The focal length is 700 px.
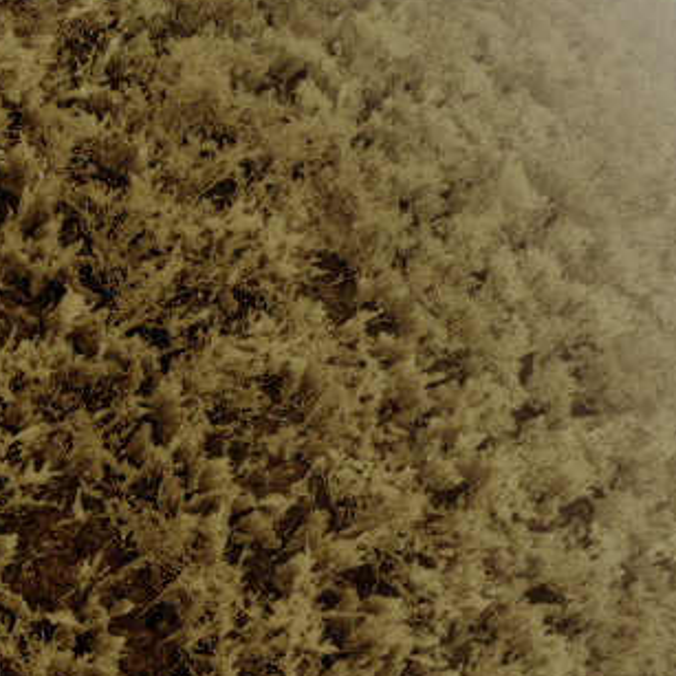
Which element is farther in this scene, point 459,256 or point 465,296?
point 459,256

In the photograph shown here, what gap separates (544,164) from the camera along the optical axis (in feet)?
24.1

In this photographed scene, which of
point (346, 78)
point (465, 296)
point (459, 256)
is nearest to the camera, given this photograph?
point (465, 296)

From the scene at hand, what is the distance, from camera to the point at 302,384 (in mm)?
4779

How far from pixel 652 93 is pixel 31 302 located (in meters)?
10.9

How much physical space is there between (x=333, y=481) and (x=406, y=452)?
968 mm

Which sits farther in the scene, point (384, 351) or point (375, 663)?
point (384, 351)

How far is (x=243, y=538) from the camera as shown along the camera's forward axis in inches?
160

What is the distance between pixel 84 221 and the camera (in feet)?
15.3

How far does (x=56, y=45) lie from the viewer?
4731 millimetres

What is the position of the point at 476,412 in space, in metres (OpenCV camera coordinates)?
(1.02, 0.52, 5.00)

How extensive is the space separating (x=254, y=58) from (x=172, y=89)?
1.40 meters

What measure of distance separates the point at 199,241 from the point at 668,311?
18.4 ft

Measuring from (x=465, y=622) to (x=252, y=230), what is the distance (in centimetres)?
282

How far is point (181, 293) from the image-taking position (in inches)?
187

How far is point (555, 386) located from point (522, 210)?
7.31ft

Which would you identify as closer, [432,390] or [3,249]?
[3,249]

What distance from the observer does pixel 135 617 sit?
374 cm

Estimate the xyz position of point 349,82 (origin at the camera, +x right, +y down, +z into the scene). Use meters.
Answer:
(0.12, -2.26, 6.11)

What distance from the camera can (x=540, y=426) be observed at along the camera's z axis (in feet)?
18.7

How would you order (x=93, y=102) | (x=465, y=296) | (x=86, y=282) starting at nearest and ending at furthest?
(x=86, y=282), (x=93, y=102), (x=465, y=296)

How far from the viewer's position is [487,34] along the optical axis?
8.70m

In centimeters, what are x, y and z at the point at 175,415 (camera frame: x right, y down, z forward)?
(-86, 41, 412)
